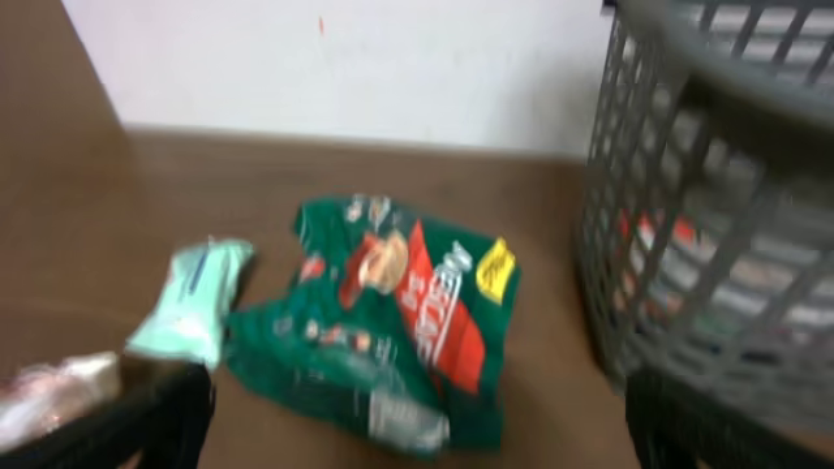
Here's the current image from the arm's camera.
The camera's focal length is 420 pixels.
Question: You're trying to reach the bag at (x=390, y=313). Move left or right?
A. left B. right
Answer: A.

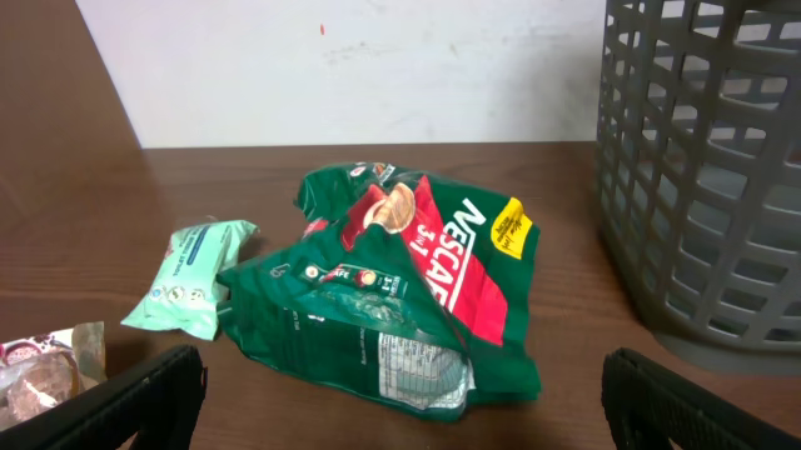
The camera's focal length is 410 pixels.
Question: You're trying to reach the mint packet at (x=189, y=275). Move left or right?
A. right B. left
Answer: B.

